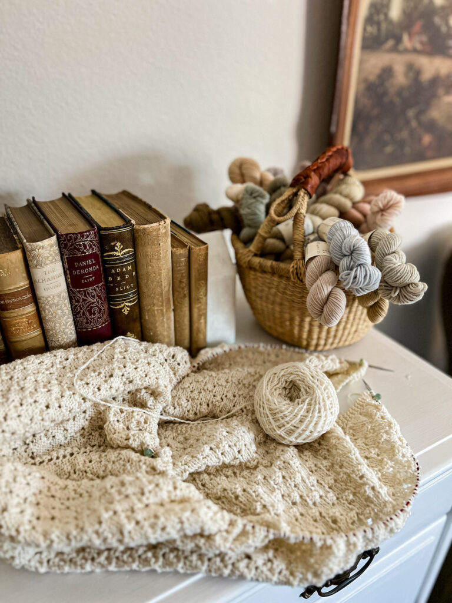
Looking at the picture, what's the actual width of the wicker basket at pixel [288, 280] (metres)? 0.230m
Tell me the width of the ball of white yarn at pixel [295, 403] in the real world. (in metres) 0.092m
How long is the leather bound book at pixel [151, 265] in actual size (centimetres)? 18.8cm
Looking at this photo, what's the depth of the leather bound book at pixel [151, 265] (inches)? 25.1in
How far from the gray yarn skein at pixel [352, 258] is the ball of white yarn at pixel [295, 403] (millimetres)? 172mm
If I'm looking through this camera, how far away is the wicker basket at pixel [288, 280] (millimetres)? 683mm
